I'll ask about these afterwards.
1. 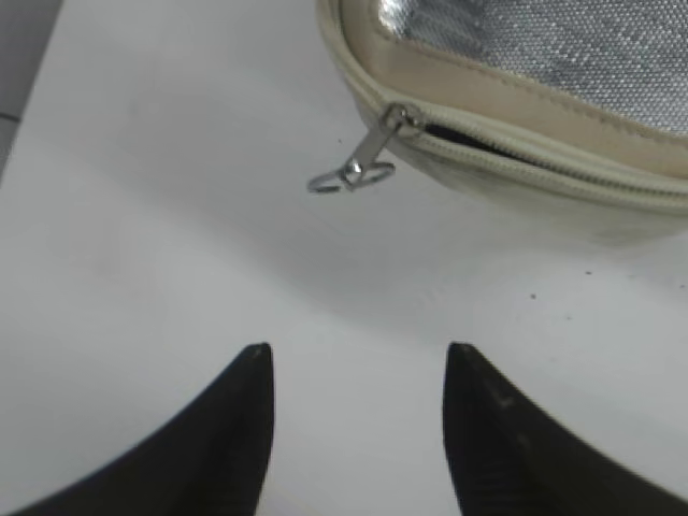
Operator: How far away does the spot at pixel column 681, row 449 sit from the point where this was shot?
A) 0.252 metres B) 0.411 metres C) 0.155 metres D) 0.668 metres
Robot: A) 0.252 metres
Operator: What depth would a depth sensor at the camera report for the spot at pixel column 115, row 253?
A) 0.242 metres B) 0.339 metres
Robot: B) 0.339 metres
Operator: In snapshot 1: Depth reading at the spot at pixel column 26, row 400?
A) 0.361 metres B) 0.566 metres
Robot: A) 0.361 metres
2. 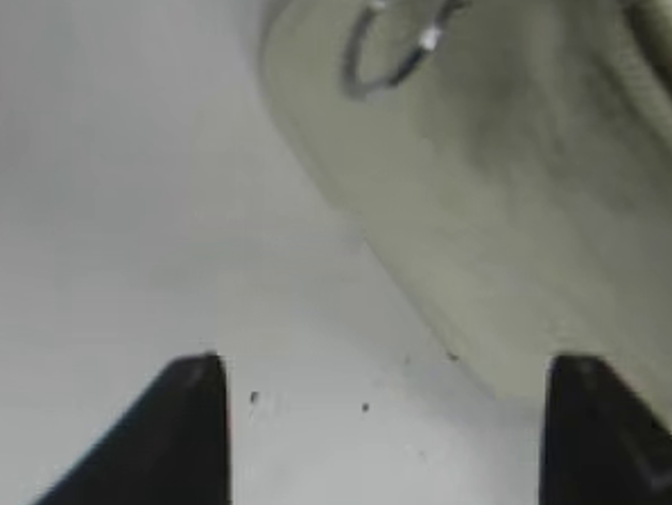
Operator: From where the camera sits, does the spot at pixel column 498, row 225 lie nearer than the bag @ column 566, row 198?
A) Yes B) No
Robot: B) No
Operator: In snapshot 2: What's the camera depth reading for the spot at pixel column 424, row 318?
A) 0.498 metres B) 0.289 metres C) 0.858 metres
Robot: B) 0.289 metres
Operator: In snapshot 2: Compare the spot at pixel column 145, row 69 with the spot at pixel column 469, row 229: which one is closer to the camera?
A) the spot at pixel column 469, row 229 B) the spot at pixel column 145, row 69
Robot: A) the spot at pixel column 469, row 229
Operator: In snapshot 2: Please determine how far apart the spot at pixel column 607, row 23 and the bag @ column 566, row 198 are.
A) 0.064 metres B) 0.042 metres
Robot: B) 0.042 metres
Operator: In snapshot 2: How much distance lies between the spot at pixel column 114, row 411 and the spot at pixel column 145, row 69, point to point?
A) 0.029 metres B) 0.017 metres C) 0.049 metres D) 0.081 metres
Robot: D) 0.081 metres
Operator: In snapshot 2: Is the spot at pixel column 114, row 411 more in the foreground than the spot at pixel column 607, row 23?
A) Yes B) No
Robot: B) No
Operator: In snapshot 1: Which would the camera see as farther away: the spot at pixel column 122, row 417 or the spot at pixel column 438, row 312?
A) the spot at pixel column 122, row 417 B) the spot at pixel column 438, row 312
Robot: A) the spot at pixel column 122, row 417
